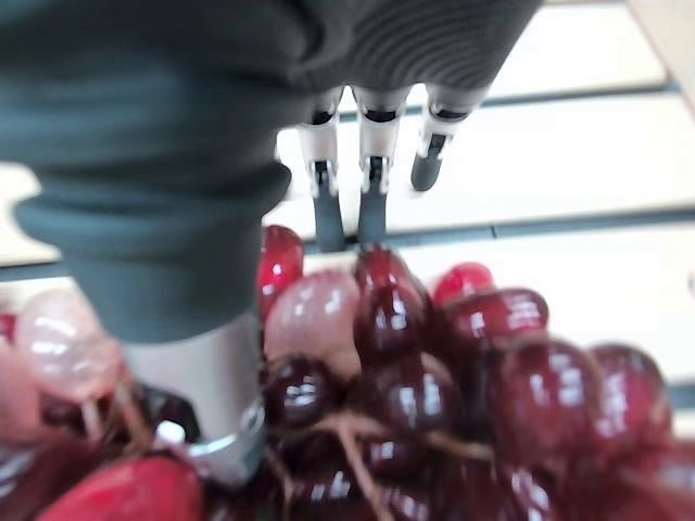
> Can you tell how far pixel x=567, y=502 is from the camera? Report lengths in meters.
~0.085 meters
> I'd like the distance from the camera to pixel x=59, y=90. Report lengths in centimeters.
~4.0 centimeters
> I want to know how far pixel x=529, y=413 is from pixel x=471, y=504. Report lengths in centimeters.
~2.8 centimeters
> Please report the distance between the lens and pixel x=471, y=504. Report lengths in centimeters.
~8.8 centimeters
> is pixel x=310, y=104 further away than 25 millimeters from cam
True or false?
true
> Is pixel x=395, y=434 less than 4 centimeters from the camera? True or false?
false
